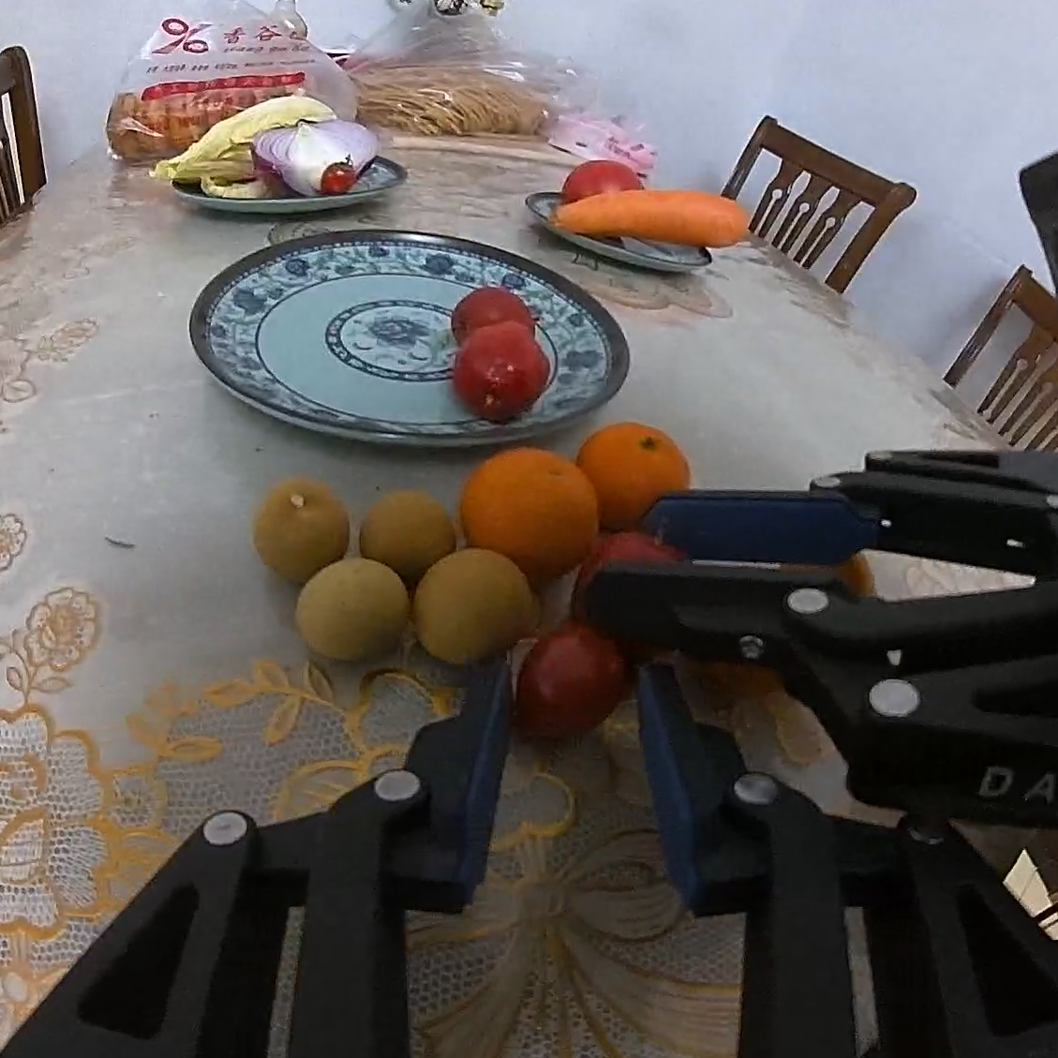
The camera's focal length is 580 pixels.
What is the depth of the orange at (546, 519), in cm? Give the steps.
Physical size ≈ 3.5 cm
Opposite edges: (472, 473), (591, 547)
Size in the image = √((591 − 472)² + (547 − 473)²) = 140 px
Depth = focal length × physical size / size in the image = 580 × 3.5 / 140 = 14.5 cm
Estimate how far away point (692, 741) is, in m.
0.091
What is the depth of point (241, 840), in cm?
6.2
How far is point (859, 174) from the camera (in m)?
0.905
